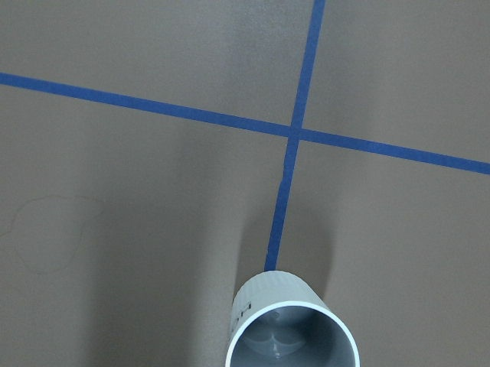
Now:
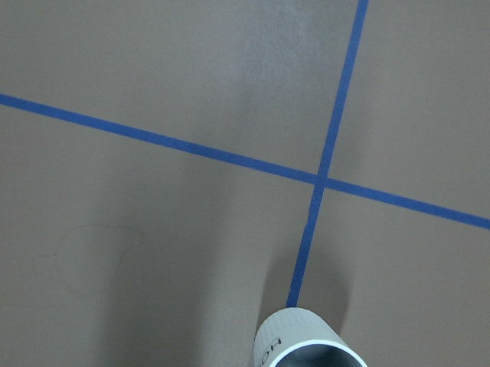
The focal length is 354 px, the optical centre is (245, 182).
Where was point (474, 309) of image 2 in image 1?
[468, 261]
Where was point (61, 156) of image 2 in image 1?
[7, 123]
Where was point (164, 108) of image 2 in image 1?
[116, 62]
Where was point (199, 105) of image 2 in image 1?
[155, 56]
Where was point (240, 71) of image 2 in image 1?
[197, 15]
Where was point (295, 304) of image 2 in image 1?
[274, 267]
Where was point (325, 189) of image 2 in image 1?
[300, 141]
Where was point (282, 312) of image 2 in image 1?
[259, 276]
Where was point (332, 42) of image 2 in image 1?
out of view
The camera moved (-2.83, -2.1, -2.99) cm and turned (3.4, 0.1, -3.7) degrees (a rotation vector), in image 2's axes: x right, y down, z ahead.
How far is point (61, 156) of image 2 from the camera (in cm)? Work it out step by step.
Same point in image 1: (7, 123)
Lens distortion: small
Corrected for the turn = (7, 123) rotated by (-3.4, -0.1, 3.7) degrees = (12, 129)
Disparity in x = 12 - 61 = -49 px
Pixels from centre = 12 - 245 = -233 px
Depth = (focal length * move right - pixels from centre * move ahead) / disparity = (354 * (-2.83) - (-233) * (-2.99)) / (-49) = (-1001.82 - 696.67) / (-49) = -1698.49 / (-49) = 34.7 cm
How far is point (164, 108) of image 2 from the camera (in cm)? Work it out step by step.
Same point in image 1: (116, 62)
Lens distortion: small
Corrected for the turn = (116, 62) rotated by (-3.4, -0.1, 3.7) degrees = (125, 77)
Disparity in x = 125 - 164 = -39 px
Pixels from centre = 125 - 245 = -120 px
Depth = (focal length * move right - pixels from centre * move ahead) / disparity = (354 * (-2.83) - (-120) * (-2.99)) / (-39) = (-1001.82 - 358.8) / (-39) = -1360.62 / (-39) = 34.9 cm
